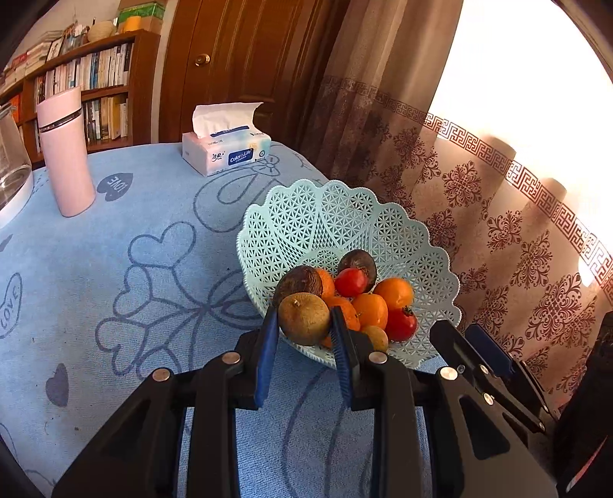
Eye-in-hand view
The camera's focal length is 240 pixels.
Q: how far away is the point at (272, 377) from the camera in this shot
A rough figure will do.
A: 6 in
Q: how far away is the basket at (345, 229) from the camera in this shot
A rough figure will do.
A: 11 in
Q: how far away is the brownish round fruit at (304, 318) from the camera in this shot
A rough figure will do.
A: 4 in
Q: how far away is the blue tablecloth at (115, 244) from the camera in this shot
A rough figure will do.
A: 7 in
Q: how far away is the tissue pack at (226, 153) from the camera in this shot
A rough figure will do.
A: 12 in
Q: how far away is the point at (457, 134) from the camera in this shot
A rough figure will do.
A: 17 in
